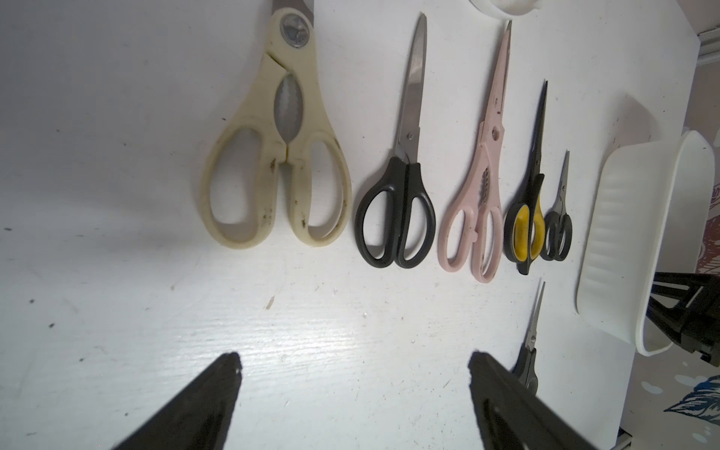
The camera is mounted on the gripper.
- Give me the depth of pixel (219, 266). Reply in plain English.
- Its depth is about 140 millimetres.
- how far is it pixel (115, 42) to pixel (168, 231)
Reply in plain English.
- Straight line: 82 millimetres.
- Is pixel (416, 132) more distant from the camera than 400 millimetres? True or false?
- false
- What's the distance from my viewpoint to pixel (115, 42)? Reply in plain English.
- That's 112 millimetres.
- Find the depth of pixel (290, 57). Reply in plain English.
- Maybe 134 millimetres.
- which of pixel (168, 231) and pixel (367, 140) does the camera see from farther away
Reply in plain English.
- Probably pixel (367, 140).
- Can you tell how far pixel (476, 402) is from the camera? Reply in plain English.
- The camera is 93 millimetres from pixel (476, 402).
